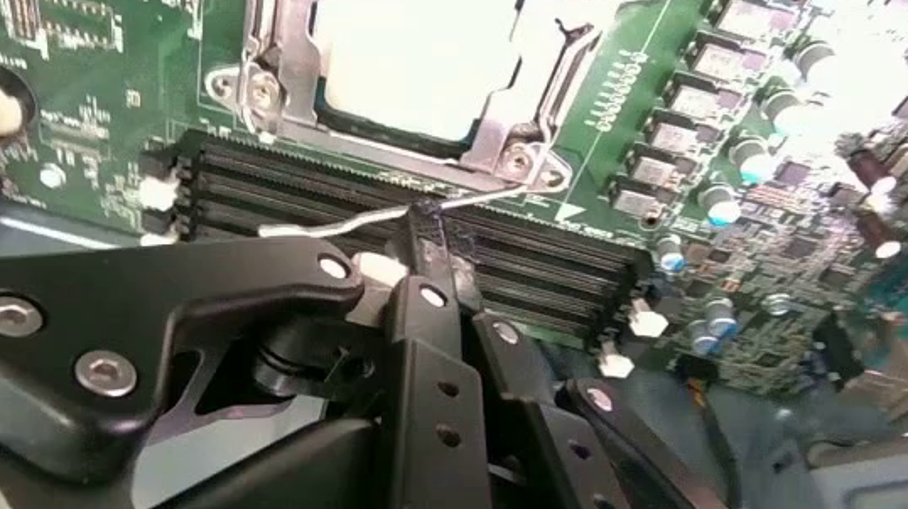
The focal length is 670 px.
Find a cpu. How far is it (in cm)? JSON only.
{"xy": [421, 36], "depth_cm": 15.7}
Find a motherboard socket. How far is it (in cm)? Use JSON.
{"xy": [281, 21], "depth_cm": 16.1}
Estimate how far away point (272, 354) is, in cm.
10.7
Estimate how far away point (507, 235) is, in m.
0.199
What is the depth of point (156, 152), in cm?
18.2
